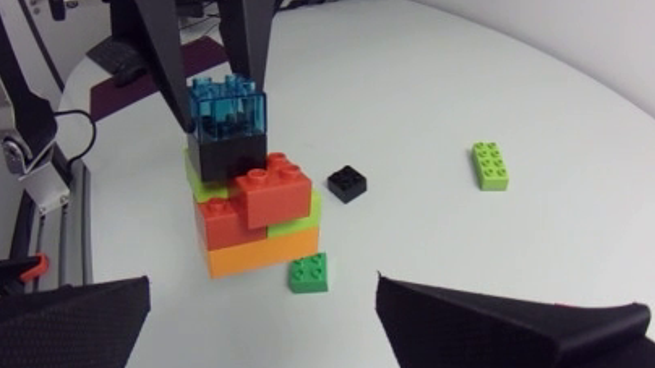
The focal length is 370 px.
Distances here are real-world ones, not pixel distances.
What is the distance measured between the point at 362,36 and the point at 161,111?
0.44m

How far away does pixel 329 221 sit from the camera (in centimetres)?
38.7

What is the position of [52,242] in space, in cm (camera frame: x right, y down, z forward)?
(-32.5, 7.0, 34.8)

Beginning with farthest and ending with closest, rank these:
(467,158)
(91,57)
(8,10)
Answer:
(8,10) > (91,57) > (467,158)

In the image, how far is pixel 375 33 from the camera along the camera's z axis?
763 mm

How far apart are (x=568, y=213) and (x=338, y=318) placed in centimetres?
28.1

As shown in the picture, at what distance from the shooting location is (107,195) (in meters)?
0.46

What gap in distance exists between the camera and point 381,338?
286mm

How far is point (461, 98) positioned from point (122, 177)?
0.53m

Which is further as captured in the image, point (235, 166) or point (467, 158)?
point (467, 158)

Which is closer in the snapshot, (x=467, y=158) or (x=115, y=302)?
(x=115, y=302)

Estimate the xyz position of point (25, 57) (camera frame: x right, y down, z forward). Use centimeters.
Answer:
(-220.7, -98.9, 195.1)

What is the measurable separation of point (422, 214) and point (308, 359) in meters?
0.19

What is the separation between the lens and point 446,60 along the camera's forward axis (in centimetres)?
63.2

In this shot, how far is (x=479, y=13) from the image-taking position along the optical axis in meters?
0.77

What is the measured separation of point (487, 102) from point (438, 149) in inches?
5.92

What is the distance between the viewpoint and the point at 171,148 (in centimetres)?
52.7

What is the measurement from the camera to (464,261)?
33.0 cm

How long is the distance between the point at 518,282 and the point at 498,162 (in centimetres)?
14.5

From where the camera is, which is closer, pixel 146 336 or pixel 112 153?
pixel 146 336

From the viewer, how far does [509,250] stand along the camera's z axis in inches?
13.05

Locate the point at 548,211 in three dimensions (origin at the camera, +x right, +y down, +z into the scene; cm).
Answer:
(24.9, 2.8, 35.8)

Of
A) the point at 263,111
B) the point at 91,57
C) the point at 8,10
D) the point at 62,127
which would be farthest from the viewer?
the point at 8,10
